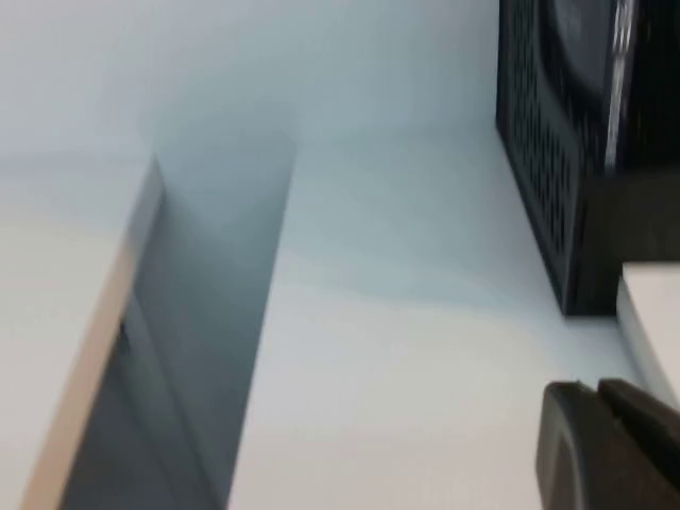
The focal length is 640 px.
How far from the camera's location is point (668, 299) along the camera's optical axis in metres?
0.341

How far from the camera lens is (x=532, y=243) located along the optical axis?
0.434 m

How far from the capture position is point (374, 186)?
51.5 cm

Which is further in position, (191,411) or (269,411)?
(191,411)

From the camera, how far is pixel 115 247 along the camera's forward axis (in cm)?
47.7

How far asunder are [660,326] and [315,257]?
0.216 meters

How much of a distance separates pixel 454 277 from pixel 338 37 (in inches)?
9.74

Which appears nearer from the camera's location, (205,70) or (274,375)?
(274,375)

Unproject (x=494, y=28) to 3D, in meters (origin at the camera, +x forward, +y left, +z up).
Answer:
(0.529, -0.130, 0.193)

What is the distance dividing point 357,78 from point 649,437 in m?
0.502

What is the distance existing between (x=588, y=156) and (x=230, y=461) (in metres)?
0.664

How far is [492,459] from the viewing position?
0.958 feet

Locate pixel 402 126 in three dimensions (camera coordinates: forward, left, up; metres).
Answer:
(0.579, -0.060, 0.123)

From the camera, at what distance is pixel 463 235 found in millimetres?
449

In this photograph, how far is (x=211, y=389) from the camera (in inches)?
30.71

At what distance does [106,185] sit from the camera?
0.561 m

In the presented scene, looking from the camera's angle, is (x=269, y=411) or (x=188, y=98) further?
(x=188, y=98)
